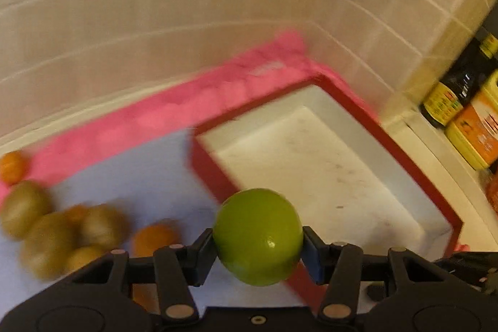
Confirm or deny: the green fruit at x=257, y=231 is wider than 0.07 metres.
no
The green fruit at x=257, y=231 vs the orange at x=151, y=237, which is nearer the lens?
The green fruit.
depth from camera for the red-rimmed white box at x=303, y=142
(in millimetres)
It's about 374 millimetres away.
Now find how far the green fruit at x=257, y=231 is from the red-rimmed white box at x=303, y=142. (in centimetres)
Straight line: 27.0 centimetres.
